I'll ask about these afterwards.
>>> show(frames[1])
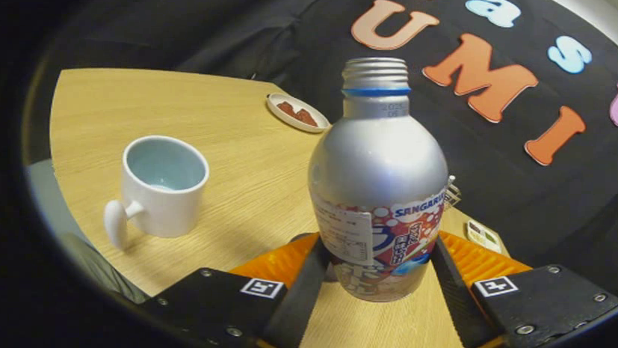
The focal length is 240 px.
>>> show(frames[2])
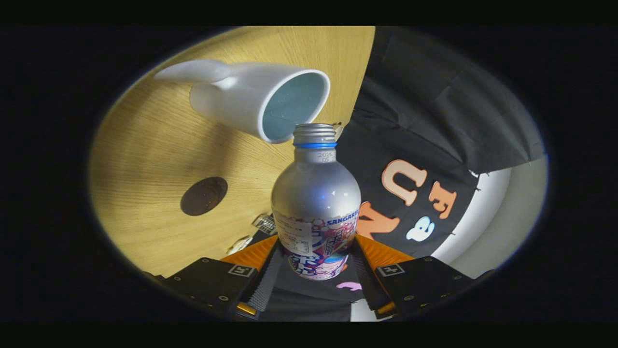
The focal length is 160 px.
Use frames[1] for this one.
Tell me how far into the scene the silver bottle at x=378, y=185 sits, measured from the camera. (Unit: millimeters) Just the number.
90
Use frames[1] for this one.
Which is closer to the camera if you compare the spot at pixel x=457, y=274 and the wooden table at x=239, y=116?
spot at pixel x=457, y=274
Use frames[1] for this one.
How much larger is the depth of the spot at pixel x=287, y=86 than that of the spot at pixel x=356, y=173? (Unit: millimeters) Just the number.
1026
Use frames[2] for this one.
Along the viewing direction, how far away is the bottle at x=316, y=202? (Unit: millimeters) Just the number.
92
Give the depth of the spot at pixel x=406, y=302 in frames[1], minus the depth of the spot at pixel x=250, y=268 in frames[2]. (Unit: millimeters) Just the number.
228
